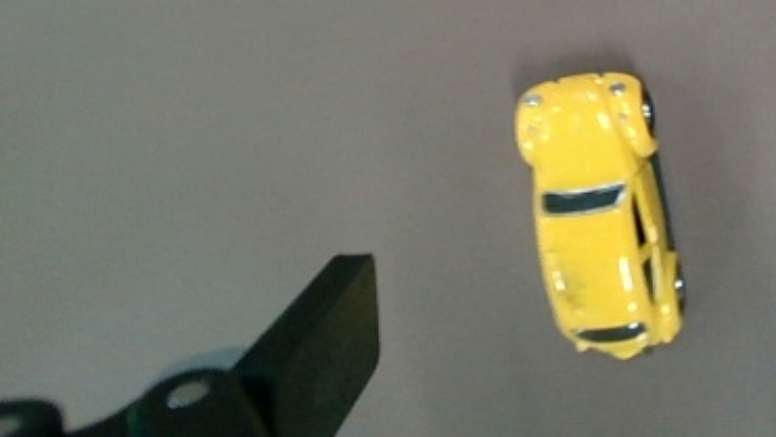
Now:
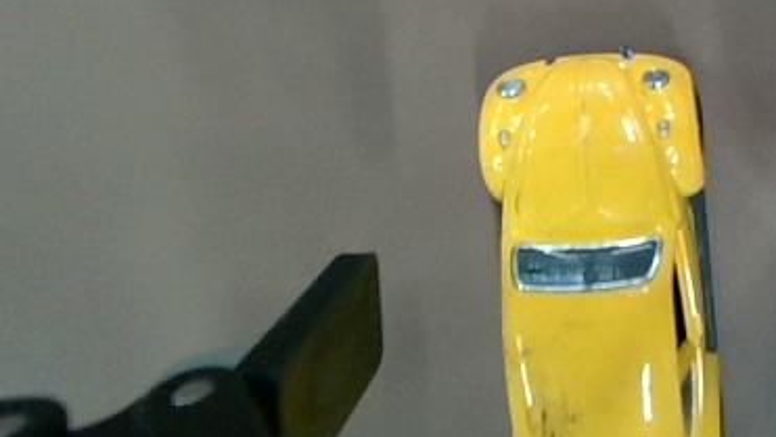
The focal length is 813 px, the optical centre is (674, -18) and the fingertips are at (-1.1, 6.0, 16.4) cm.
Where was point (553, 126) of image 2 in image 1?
[559, 121]
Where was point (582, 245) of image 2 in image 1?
[579, 190]
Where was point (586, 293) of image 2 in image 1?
[582, 215]
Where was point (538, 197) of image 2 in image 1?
[553, 163]
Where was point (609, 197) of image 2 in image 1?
[593, 161]
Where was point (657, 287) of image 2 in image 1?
[623, 210]
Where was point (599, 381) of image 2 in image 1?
[594, 264]
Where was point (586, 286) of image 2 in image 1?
[582, 211]
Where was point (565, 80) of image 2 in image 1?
[565, 92]
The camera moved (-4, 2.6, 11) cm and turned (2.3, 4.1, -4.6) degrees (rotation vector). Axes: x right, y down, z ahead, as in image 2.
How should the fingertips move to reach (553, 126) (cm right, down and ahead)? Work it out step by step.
Match in image 1: (559, 121)
Lens distortion: small
With the camera's turn undone = (559, 121) rotated by (-2.3, -4.1, 4.6) degrees = (485, 145)
Disparity in x = 485 - 553 = -68 px
Pixels from centre = 485 - 674 = -189 px
Depth = (focal length * move right - pixels from centre * move ahead) / disparity = (813 * (-4) - (-189) * 11) / (-68) = (-3252 - (-2079)) / (-68) = -1173 / (-68) = 17.2 cm
Right of the camera = (x - centre x) * depth / focal length = (553 - 674) * 17.2 / 813 = -2.6 cm
Down from the camera = (y - centre y) * depth / focal length = (126 - (-18)) * 17.2 / 813 = 3.0 cm
Offset = (right, down, depth) - fingertips = (-2.6, 3.0, 17.2) - (-1.1, 6.0, 16.4) = (-1.5, -3.0, 0.8) cm
Between the fingers? no
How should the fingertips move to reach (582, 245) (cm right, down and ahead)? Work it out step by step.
Match in image 1: (579, 190)
Lens distortion: small
With the camera's turn undone = (579, 190) rotated by (-2.3, -4.1, 4.6) degrees = (500, 217)
Disparity in x = 500 - 582 = -82 px
Pixels from centre = 500 - 674 = -174 px
Depth = (focal length * move right - pixels from centre * move ahead) / disparity = (813 * (-4) - (-174) * 11) / (-82) = (-3252 - (-1914)) / (-82) = -1338 / (-82) = 16.3 cm
Right of the camera = (x - centre x) * depth / focal length = (582 - 674) * 16.3 / 813 = -1.8 cm
Down from the camera = (y - centre y) * depth / focal length = (245 - (-18)) * 16.3 / 813 = 5.3 cm
Offset = (right, down, depth) - fingertips = (-1.8, 5.3, 16.3) - (-1.1, 6.0, 16.4) = (-0.7, -0.7, -0.1) cm
Between the fingers? yes
